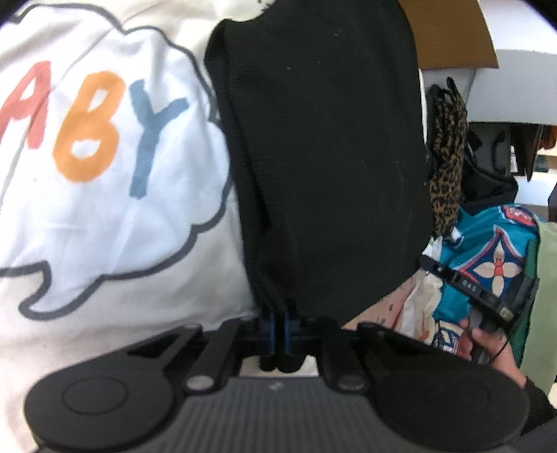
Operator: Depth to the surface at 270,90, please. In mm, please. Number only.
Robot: 129
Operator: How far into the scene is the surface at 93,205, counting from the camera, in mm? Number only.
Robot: 80
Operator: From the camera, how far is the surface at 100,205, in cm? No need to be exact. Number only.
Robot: 8
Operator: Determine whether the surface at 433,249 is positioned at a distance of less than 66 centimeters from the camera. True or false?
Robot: True
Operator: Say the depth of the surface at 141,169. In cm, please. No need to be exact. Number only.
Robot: 9
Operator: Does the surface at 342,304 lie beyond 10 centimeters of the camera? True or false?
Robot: True
